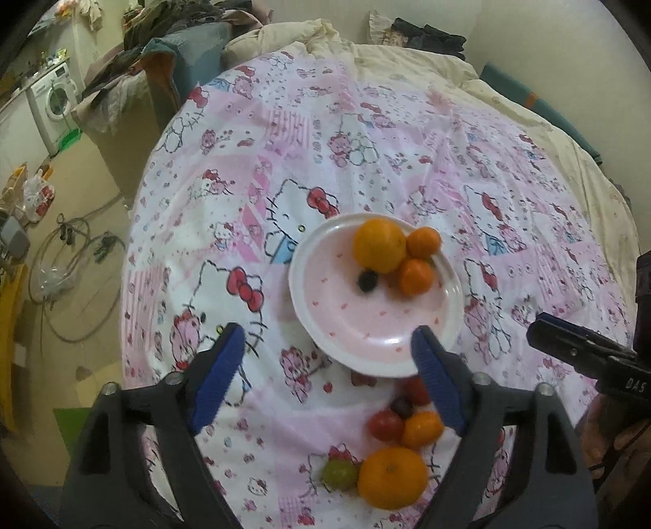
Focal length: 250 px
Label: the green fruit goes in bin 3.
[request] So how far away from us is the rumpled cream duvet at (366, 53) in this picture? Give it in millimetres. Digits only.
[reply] 729
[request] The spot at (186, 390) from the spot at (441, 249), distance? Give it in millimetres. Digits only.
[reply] 331
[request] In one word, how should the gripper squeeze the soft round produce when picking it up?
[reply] Gently
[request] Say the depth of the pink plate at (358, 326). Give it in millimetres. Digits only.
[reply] 253
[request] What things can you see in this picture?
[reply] There is a plate with orange and dark fruit, more colorful round produce beside it, a Hello Kitty patterned cloth, black gripper jaws with blue pads, and a washing machine in the background.
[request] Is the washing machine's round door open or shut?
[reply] The washing machine's round door looks shut.
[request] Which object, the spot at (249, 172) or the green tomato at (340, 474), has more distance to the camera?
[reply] spot at (249, 172)
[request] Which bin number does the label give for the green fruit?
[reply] The label says the green fruit goes in bin 3.
